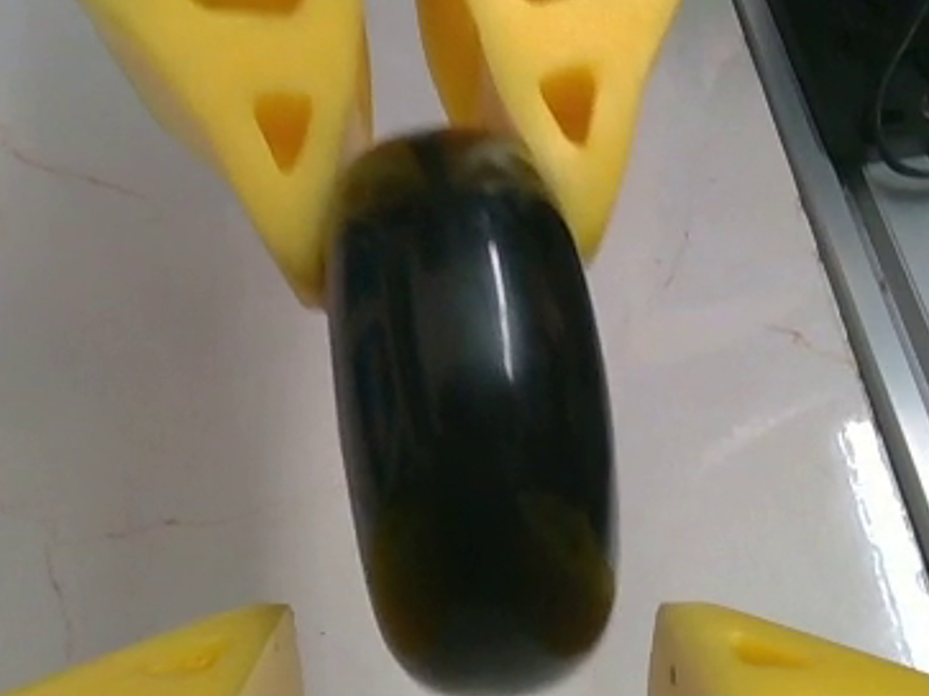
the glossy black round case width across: 21 mm.
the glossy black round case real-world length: 46 mm.
